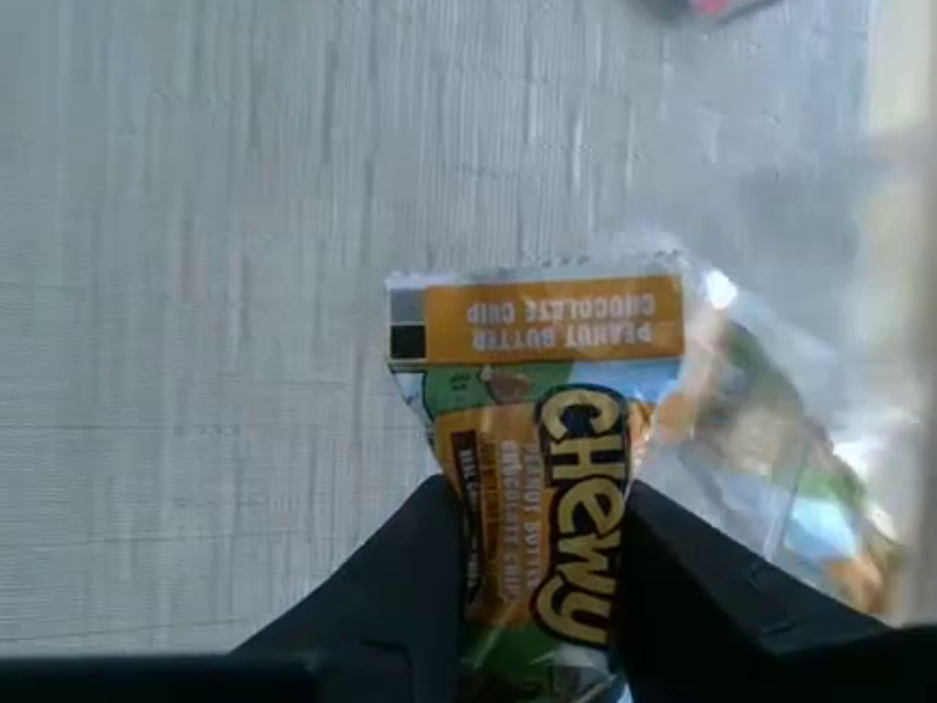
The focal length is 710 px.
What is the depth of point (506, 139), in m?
0.214
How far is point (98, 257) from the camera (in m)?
0.177
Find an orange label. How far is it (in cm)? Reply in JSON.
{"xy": [569, 317], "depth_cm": 8.4}
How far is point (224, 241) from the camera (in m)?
0.188
